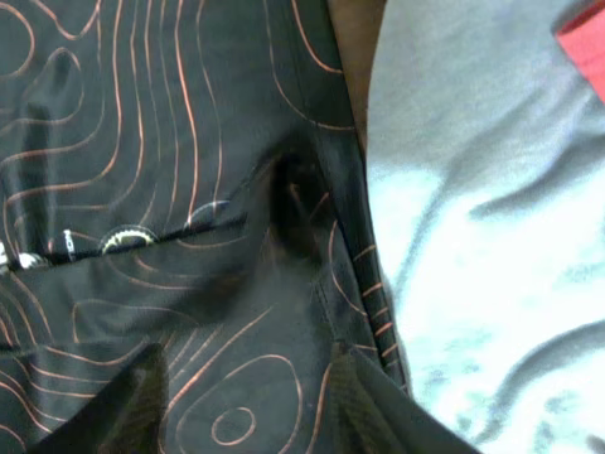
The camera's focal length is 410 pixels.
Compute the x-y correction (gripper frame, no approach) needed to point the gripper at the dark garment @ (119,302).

Left by 6.7 centimetres, down by 5.5 centimetres

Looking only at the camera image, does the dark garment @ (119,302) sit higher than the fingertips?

Yes

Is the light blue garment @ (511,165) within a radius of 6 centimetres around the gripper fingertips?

No

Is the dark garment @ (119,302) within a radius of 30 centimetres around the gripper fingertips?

Yes

